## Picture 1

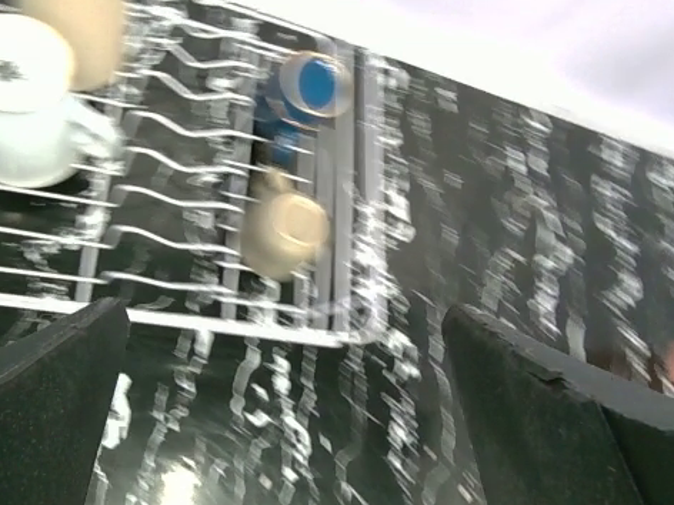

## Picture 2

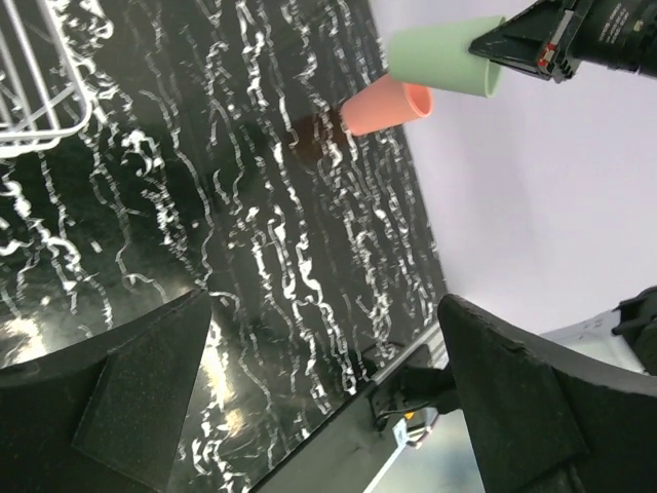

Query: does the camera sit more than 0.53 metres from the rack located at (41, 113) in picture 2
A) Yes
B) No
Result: B) No
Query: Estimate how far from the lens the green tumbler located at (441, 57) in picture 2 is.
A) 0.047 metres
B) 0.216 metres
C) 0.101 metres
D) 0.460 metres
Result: D) 0.460 metres
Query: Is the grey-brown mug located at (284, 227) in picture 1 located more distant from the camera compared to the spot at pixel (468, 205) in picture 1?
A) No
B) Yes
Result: A) No
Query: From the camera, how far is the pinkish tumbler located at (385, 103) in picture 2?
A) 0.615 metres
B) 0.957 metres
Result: A) 0.615 metres
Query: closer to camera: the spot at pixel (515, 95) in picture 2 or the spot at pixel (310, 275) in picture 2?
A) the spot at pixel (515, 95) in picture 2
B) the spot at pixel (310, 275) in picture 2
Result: B) the spot at pixel (310, 275) in picture 2
